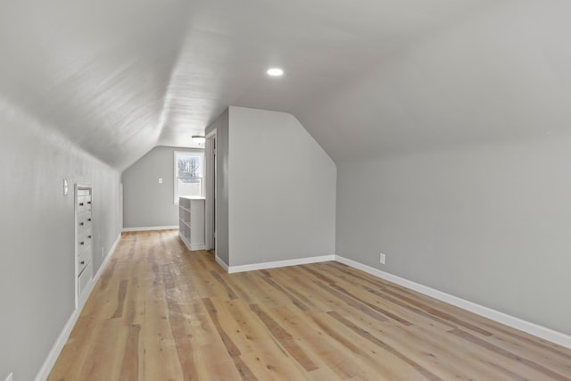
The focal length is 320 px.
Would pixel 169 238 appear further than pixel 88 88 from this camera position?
Yes

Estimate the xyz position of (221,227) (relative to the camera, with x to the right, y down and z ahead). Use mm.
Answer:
(-967, 554, 4879)

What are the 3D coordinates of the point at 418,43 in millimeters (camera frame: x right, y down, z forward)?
(1021, -1127, 2465)

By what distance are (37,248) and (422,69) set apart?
3.05 metres

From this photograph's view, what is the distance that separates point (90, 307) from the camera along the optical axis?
3174 millimetres

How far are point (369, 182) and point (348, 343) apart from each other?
2446 mm

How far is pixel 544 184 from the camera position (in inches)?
103

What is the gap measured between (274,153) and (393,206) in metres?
1.83

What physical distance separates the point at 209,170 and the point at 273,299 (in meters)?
3.44

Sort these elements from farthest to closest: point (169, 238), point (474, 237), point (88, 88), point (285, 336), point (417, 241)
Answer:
point (169, 238)
point (417, 241)
point (474, 237)
point (285, 336)
point (88, 88)

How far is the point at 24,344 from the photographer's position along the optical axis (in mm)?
1666

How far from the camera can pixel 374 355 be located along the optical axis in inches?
91.0

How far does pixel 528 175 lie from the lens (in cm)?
271

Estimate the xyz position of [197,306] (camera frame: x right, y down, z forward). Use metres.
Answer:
(-0.88, 1.16, 3.23)

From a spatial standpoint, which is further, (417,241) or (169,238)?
(169,238)

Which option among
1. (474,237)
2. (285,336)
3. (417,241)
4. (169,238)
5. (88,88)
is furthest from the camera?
(169,238)

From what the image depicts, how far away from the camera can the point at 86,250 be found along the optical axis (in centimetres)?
348

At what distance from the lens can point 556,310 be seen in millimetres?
2514

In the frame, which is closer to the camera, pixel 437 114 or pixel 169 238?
pixel 437 114

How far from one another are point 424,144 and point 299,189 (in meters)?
1.96

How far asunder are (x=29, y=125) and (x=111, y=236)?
440 centimetres

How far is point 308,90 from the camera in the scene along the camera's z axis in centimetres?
366

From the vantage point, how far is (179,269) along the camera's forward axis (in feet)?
15.1
